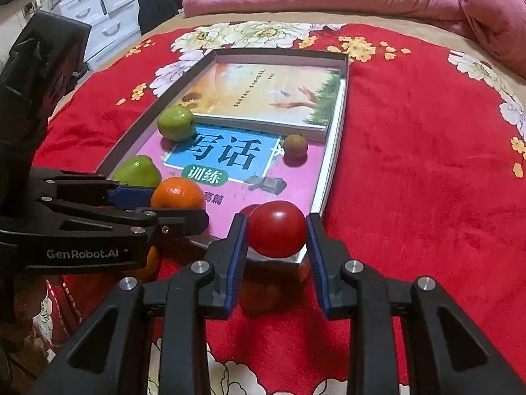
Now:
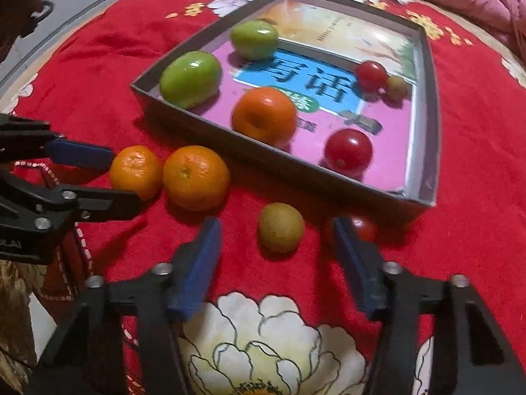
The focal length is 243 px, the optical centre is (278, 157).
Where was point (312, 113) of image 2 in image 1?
[221, 186]
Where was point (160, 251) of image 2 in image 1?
hidden
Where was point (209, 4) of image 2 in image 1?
[151, 84]
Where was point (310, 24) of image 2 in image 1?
[232, 88]
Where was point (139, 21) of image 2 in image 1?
[97, 109]
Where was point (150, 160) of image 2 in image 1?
hidden
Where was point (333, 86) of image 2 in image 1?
[244, 152]
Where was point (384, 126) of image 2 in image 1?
[288, 183]
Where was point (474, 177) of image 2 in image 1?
[394, 212]
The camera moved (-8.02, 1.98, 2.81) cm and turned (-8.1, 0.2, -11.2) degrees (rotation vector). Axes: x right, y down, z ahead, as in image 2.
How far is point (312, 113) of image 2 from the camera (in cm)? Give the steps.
Match in image 1: (221, 186)
Lens distortion: small
With the camera's turn undone = (221, 186) rotated by (8.1, -0.2, 11.2) degrees = (219, 140)
Disparity in x = 219 − 312 = -93 px
Pixels from centre = 219 − 278 = -59 px
Depth = (focal length × move right − pixels from centre × move ahead) ÷ disparity = (243 × (-8.02) − (-59) × 2.81) ÷ (-93) = (-1948.86 − (-165.79)) ÷ (-93) = -1783.07 ÷ (-93) = 19.2 cm
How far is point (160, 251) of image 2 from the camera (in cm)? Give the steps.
Match in image 1: hidden, so can't triangulate
Estimated depth ≈ 12.8 cm
